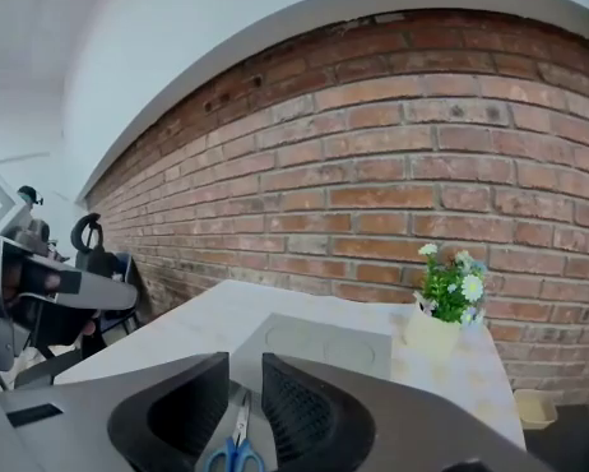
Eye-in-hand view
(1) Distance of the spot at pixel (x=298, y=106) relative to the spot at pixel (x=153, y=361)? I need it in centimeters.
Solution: It's about 67.5 cm.
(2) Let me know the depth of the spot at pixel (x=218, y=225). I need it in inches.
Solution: The depth is 24.8 in.
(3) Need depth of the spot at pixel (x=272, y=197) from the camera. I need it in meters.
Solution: I'd estimate 0.528 m.
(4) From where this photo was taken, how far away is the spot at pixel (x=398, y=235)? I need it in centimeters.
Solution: Close to 42.4 cm.
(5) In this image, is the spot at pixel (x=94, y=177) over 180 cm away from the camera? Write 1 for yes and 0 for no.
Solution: 0
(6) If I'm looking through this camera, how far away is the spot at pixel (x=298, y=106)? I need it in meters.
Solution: I'd say 0.443 m.
